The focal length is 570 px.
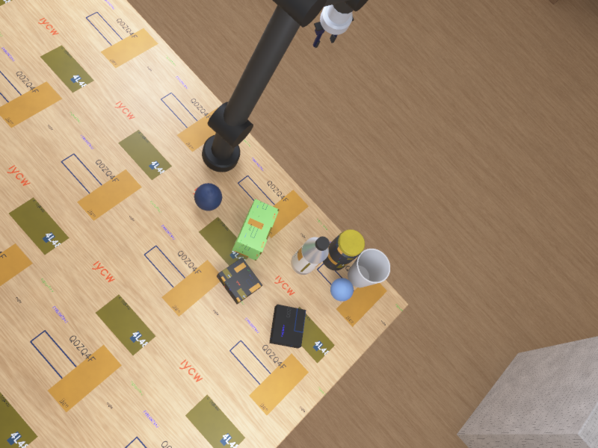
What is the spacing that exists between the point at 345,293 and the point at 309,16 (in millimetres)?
638

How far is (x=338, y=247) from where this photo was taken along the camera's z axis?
1315mm

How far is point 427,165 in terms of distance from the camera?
276.0cm

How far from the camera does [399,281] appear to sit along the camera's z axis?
2502 mm

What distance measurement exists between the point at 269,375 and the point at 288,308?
156 mm

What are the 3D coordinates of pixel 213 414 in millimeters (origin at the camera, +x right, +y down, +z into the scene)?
(-185, 412, 1226)

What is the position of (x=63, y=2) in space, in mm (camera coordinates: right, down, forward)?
(-611, -574, 1467)

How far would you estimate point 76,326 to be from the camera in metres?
1.210

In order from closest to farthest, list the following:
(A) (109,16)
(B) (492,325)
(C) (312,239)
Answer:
(C) (312,239) < (A) (109,16) < (B) (492,325)

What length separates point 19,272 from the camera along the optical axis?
47.86 inches

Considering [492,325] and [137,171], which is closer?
[137,171]

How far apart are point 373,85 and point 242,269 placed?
1783mm

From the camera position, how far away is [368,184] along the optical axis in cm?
262.8

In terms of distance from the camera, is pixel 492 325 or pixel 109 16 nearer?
pixel 109 16

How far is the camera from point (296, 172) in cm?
254.5

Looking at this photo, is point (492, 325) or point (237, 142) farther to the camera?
point (492, 325)

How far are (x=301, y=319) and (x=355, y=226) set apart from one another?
125.3cm

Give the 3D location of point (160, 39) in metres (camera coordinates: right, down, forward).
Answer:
(-0.370, -0.493, 1.510)

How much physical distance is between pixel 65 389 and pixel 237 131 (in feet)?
2.142

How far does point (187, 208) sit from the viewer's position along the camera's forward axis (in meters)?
1.369

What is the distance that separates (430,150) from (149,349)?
1.947 m

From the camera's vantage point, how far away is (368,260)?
1.410 m

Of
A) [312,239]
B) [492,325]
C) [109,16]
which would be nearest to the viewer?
[312,239]
